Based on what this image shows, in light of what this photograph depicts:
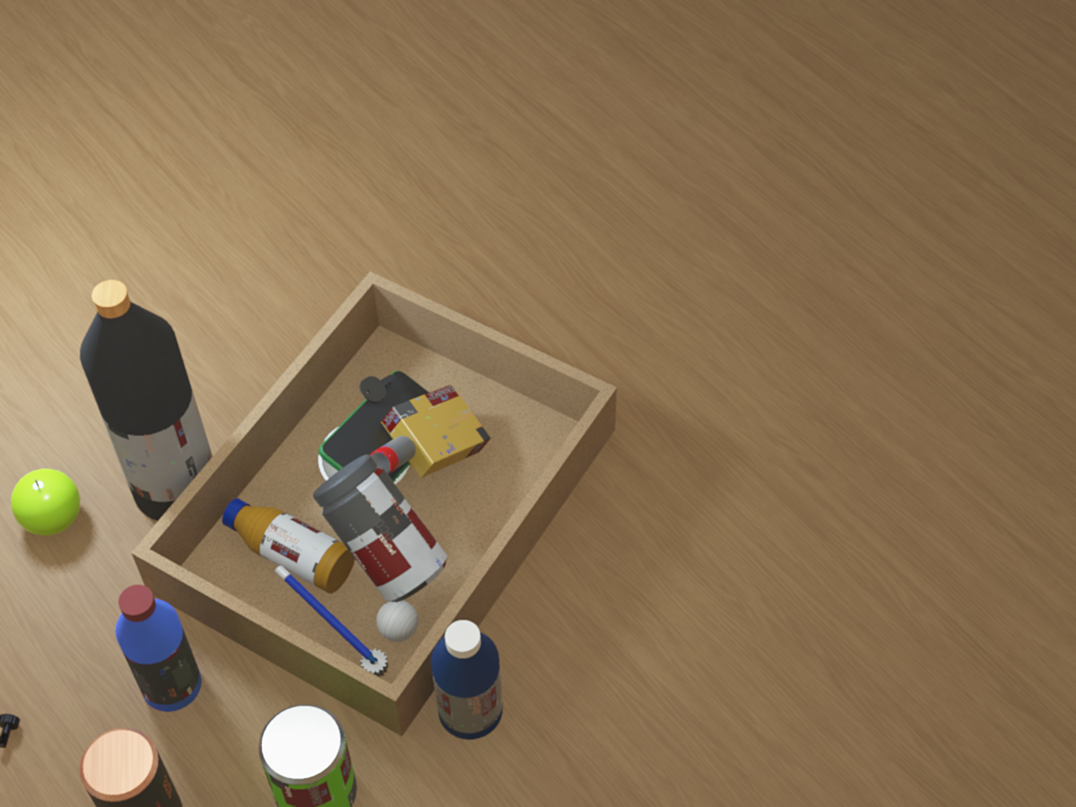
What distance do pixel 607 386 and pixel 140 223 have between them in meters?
0.605

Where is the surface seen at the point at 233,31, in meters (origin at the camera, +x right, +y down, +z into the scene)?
(-0.381, -0.465, 2.130)

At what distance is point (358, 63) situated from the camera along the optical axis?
2094mm

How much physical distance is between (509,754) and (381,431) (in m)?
0.352

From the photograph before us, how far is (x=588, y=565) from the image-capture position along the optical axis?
1.678 metres

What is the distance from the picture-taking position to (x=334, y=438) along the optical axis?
1.673 meters

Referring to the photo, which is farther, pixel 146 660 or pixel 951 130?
pixel 951 130

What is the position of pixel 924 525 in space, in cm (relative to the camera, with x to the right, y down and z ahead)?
(38.5, 12.2, 169.9)

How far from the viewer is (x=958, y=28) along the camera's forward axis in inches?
83.27

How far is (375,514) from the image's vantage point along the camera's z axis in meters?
1.569

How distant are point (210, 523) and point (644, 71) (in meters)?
0.794

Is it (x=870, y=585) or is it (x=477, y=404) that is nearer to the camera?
(x=870, y=585)

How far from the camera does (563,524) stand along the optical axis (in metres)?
1.705

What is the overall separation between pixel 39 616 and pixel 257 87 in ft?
2.423

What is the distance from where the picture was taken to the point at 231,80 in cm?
208.0

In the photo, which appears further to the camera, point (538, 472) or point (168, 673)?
point (538, 472)

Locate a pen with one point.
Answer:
(325, 614)

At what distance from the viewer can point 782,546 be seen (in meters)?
1.687

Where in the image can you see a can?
[126,772]
